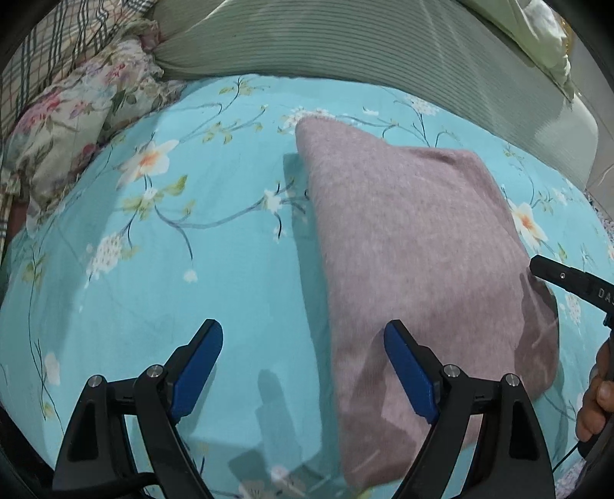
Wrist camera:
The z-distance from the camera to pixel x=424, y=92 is 14.1 inches.
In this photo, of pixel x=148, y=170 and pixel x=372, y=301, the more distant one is pixel x=148, y=170.
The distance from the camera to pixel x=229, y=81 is 14.1 inches.
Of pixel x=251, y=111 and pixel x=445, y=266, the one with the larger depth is pixel x=251, y=111.
